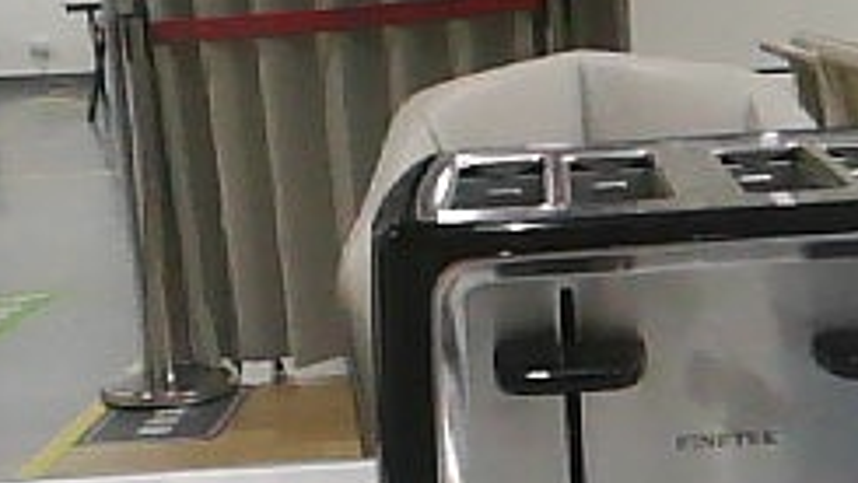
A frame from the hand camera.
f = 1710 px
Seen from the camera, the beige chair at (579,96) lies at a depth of 1.59 m.
